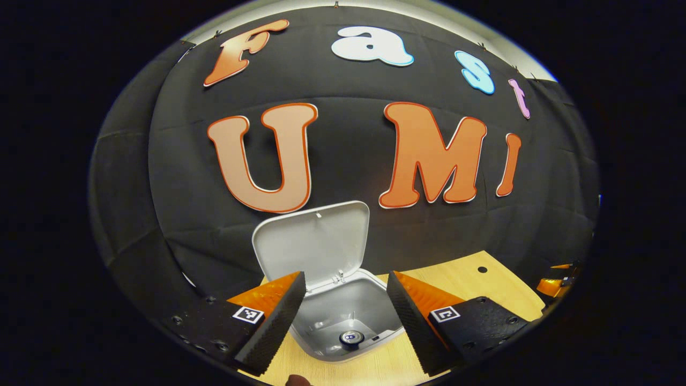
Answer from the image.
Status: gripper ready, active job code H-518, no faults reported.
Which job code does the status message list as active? H-518
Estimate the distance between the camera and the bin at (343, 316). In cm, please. Somewhere near 38.5 cm.
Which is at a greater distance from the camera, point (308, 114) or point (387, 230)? I'd go with point (387, 230).
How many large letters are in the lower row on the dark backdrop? There are three letters in the lower row.
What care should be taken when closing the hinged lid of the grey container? Lower it gently, fingers clear
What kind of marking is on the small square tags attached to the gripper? The tags have a black-and-white square marker pattern.
